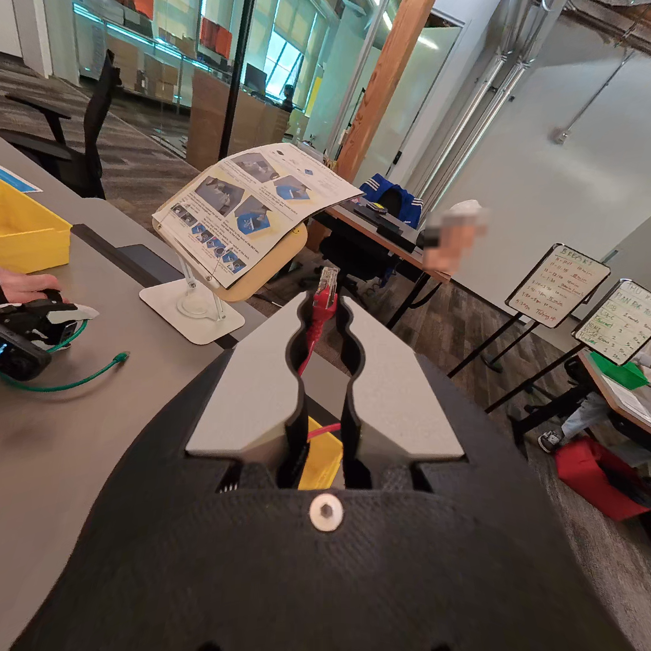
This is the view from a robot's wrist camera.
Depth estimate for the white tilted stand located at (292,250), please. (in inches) 22.3in
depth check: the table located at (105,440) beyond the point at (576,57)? nope
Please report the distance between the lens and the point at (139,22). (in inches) 150.2in
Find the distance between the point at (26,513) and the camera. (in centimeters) 34.3cm
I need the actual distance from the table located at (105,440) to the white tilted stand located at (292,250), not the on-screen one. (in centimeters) 45.8cm
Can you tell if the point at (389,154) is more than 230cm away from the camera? yep
